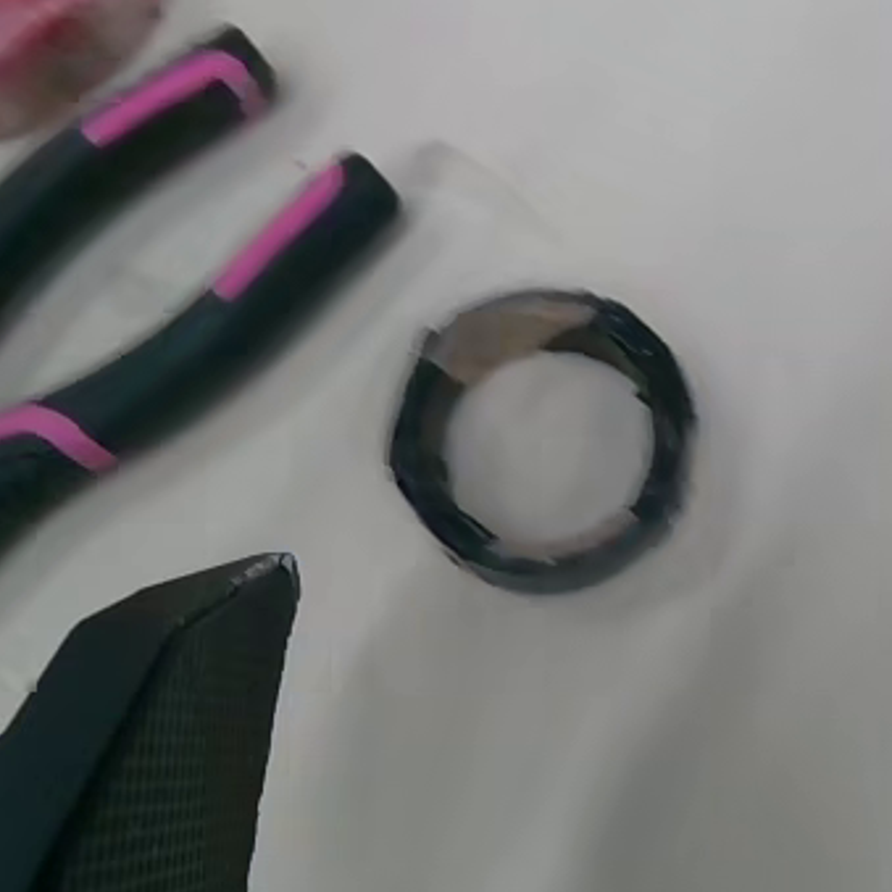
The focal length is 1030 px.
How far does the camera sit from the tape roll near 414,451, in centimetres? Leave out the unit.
14.4

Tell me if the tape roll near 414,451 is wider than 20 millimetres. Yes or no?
yes

